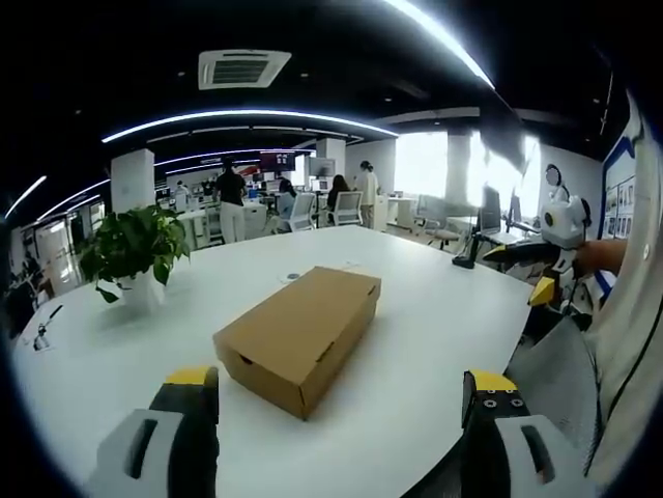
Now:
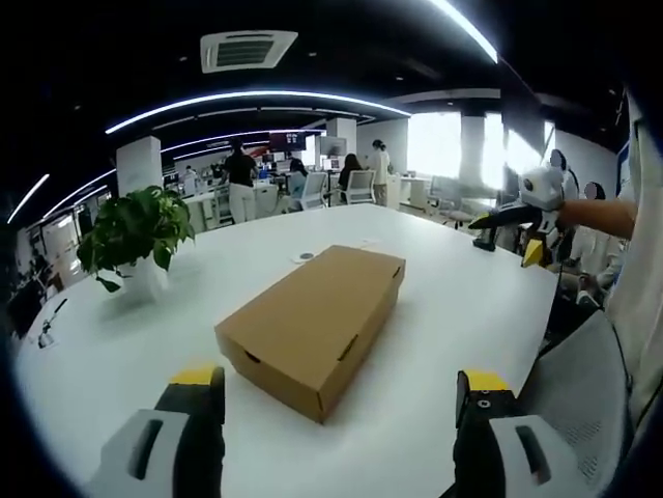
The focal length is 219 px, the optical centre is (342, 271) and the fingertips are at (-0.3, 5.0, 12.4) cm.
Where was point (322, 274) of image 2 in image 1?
[306, 292]
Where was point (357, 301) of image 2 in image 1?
[335, 315]
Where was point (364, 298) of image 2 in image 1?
[341, 312]
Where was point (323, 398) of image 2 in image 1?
[305, 394]
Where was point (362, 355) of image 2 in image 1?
[340, 361]
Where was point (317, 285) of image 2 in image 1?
[301, 302]
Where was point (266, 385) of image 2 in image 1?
[255, 386]
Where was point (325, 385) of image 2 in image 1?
[306, 381]
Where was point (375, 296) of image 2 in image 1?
[350, 310]
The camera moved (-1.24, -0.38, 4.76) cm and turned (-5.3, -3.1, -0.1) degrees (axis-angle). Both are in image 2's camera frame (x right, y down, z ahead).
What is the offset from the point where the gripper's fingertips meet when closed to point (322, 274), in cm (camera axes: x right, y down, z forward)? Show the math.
Match in image 1: (306, 292)
Lens distortion: small
Corrected for the turn = (306, 292) rotated by (5.3, 3.1, 0.1) degrees = (318, 272)
Disparity in x = 318 − 322 = -4 px, too small to triangulate
Depth by eye ≈ 34.7 cm
Right of the camera = (x − centre x) × depth / focal length = (322 − 342) × 34.7 / 219 = -3.2 cm
Down from the camera = (y − centre y) × depth / focal length = (274 − 271) × 34.7 / 219 = 0.5 cm
From the fingertips = (right, down, depth) − fingertips = (-3.2, 0.5, 34.7) − (-0.3, 5.0, 12.4) = (-2.9, -4.5, 22.3) cm
Would closing now pinch that exact spot? no
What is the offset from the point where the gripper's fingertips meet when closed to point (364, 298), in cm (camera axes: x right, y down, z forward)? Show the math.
Match in image 1: (341, 312)
Lens distortion: small
Corrected for the turn = (341, 312) rotated by (5.3, 3.1, 0.1) degrees = (353, 291)
Disparity in x = 353 − 364 = -11 px
Pixels from centre = 353 − 342 = 11 px
Depth = (focal length × move right − pixels from centre × move ahead) / disparity = (219 × (-1.24) − 11 × 4.76) / (-11) = (-271.56 − 52.36) / (-11) = -323.92 / (-11) = 29.4 cm
Right of the camera = (x − centre x) × depth / focal length = (364 − 342) × 29.4 / 219 = 3.0 cm
Down from the camera = (y − centre y) × depth / focal length = (298 − 271) × 29.4 / 219 = 3.6 cm
From the fingertips = (right, down, depth) − fingertips = (3.0, 3.6, 29.4) − (-0.3, 5.0, 12.4) = (3.3, -1.4, 17.0) cm
Would closing now pinch that exact spot? no
